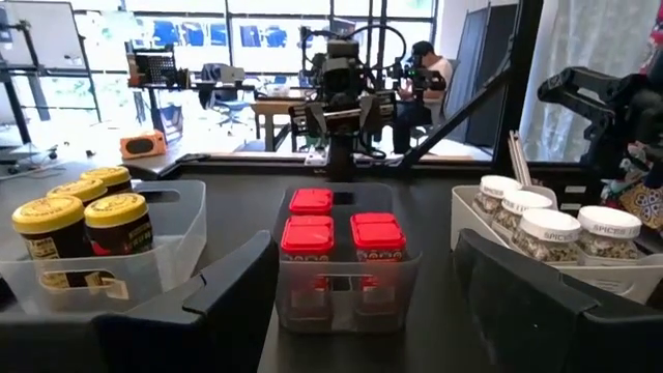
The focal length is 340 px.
to reach the yellow-capped jar located at (118, 223) do the jaws go right? Write 1 for yes and 0 for no. 0
Identify whether the yellow cap located at (52, 212) is left or right of the gripper in the image. Reply in plain English. With the gripper as reference, the yellow cap located at (52, 212) sits to the left.
Are my fingertips within 700 millimetres of the white-capped round jar located at (611, 227)? Write 1 for yes and 0 for no. 1
What forward advance puts the fingertips level with the yellow-capped jar located at (118, 223)? Reply in plain English. The forward distance from the fingertips along the gripper's pointing direction to the yellow-capped jar located at (118, 223) is 178 millimetres.
